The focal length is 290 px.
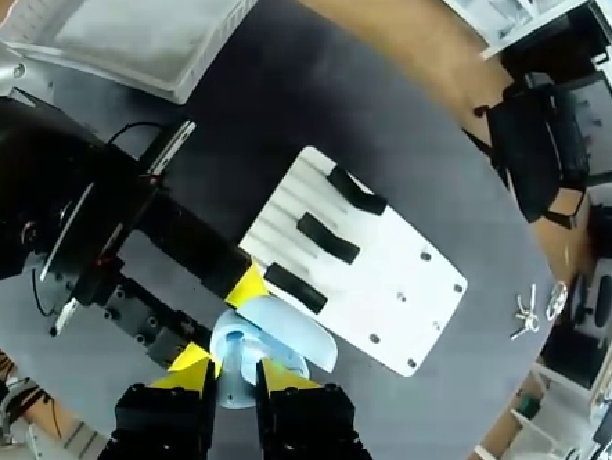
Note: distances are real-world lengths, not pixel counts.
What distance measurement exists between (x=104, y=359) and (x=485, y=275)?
1.825 ft

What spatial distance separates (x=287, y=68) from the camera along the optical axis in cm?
32.4

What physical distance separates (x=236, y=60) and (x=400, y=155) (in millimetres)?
235

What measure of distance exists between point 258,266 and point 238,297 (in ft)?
0.634

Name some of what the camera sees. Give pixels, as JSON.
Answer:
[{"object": "case", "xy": [269, 335]}]

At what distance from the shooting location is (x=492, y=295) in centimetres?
40.7

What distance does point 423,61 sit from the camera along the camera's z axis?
1.245 m

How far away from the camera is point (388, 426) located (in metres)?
0.367

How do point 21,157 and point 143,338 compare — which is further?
point 143,338

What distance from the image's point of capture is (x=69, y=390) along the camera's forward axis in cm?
25.6

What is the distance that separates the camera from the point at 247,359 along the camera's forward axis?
0.117m

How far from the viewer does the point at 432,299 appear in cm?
36.5

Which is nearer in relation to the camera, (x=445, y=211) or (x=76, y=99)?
(x=76, y=99)

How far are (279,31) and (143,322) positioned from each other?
0.372 m

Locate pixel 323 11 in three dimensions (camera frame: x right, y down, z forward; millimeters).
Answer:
(146, -1046, 1126)

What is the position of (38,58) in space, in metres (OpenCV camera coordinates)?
(-0.359, -0.270, 0.232)

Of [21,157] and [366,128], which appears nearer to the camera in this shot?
[21,157]

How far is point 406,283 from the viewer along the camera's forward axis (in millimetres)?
353
